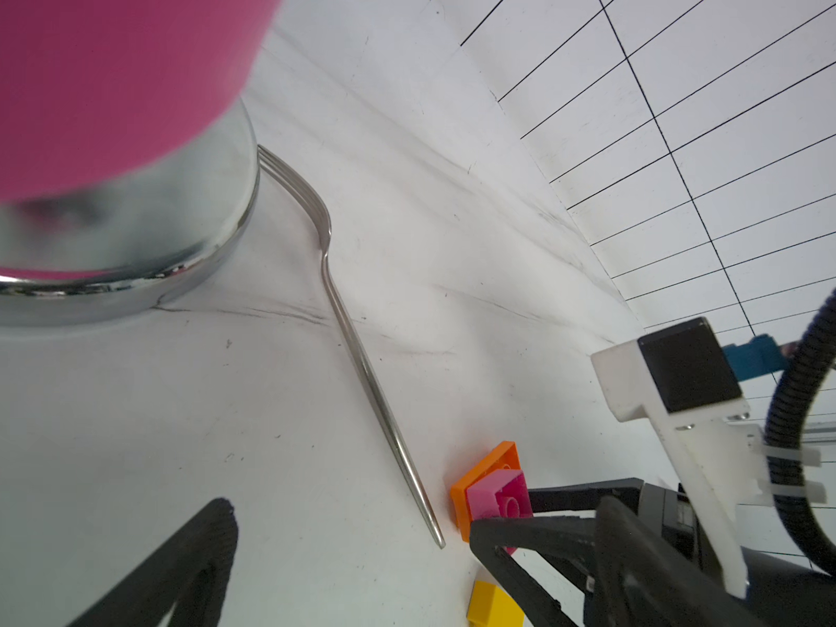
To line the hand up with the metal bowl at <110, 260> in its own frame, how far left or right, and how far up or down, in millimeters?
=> 100 millimeters to the left and 50 millimeters up.
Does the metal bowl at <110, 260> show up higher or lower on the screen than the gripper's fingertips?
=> Higher.
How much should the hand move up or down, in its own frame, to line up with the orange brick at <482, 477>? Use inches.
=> 3.5 inches down.
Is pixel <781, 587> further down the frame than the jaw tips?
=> Yes.
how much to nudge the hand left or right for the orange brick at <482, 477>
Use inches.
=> 1.7 inches to the right.
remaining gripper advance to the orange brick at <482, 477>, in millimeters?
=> 86 millimeters.
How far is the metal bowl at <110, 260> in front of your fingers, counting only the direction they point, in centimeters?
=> 5.0 centimeters.
